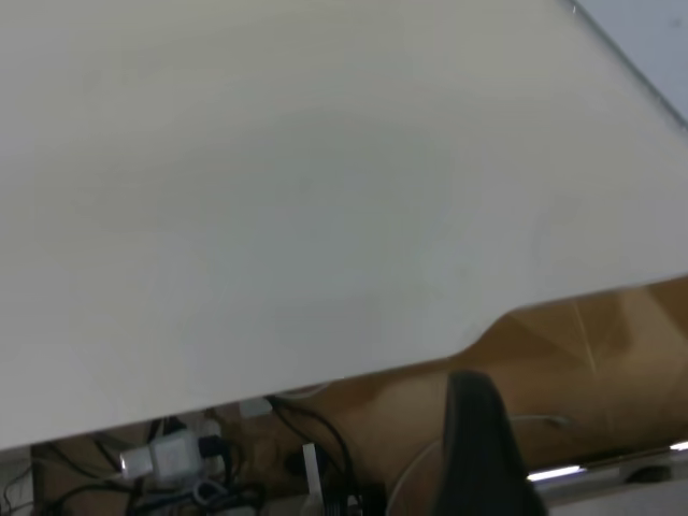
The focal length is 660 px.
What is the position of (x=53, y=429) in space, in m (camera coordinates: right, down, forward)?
(-0.202, 0.111, 0.451)

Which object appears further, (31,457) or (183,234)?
(31,457)

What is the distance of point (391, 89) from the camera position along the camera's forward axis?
1.644 ft

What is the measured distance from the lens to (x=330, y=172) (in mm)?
488

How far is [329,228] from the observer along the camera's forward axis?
1.570ft

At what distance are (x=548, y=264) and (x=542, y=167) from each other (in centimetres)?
7.4

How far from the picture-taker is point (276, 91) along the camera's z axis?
50.3 cm

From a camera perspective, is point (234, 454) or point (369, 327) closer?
point (369, 327)

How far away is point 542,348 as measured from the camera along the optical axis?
1.392m

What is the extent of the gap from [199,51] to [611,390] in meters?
1.160

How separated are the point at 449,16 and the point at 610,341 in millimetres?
1053

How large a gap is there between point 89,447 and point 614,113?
4.199ft

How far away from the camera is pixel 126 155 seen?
1.622 ft

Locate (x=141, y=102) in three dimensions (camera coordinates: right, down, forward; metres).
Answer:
(-0.159, -0.124, 0.503)

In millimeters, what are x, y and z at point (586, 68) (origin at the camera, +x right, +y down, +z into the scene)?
(177, -149, 501)

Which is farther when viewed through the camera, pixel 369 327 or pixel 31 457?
pixel 31 457

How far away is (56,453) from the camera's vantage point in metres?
1.408

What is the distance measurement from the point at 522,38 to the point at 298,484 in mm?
1089

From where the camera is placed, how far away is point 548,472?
1.328 metres

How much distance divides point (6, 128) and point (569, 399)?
118.6 cm

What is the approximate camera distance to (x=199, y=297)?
0.470 meters
